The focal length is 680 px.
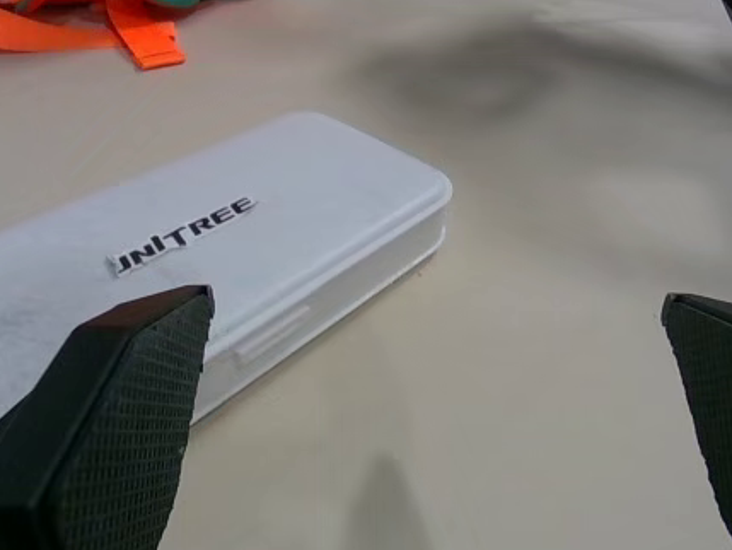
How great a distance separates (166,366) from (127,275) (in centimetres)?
10.5

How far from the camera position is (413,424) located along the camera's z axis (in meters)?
0.18

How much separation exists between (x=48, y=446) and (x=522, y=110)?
302 millimetres

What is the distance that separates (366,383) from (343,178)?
0.07m

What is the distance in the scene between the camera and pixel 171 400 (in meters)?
0.09

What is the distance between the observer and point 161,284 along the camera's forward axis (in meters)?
0.18

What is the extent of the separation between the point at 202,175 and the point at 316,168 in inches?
1.47

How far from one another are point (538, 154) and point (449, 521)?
0.601 ft

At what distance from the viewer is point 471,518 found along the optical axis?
16.1 cm

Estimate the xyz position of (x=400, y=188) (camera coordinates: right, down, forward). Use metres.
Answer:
(0.011, -0.028, 0.222)

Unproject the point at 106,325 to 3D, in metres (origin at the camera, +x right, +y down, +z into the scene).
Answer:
(-0.031, 0.006, 0.082)

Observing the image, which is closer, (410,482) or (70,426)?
(70,426)

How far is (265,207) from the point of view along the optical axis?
20.8 cm

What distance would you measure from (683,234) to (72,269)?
213 mm

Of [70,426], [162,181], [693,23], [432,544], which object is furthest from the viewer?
[693,23]

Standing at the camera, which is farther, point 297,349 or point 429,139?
point 429,139

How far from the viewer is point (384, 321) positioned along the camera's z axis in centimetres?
21.2

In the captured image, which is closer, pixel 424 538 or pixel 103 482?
pixel 103 482

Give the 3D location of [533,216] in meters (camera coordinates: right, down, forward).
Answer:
(0.064, -0.023, 0.257)

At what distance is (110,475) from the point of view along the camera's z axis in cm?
6.9

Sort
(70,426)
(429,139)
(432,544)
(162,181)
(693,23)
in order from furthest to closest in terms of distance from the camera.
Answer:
(693,23) > (429,139) > (162,181) > (432,544) > (70,426)

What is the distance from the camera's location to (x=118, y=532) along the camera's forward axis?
0.230 feet

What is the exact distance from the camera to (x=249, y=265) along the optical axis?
0.617ft
